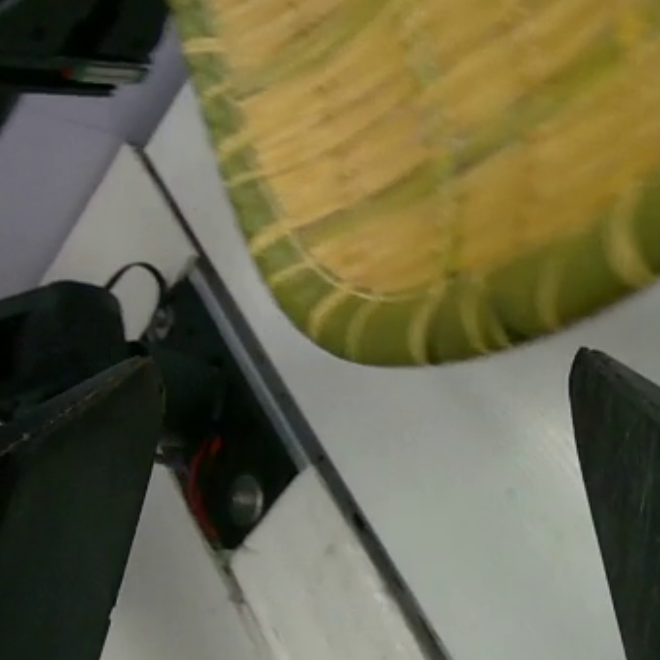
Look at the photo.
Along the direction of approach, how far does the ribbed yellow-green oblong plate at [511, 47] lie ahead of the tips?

3.2 centimetres from the fingertips.

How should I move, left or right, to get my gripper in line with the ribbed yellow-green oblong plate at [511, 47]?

Right for the ribbed yellow-green oblong plate at [511, 47].

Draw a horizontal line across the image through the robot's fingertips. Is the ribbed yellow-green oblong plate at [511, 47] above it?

Yes.

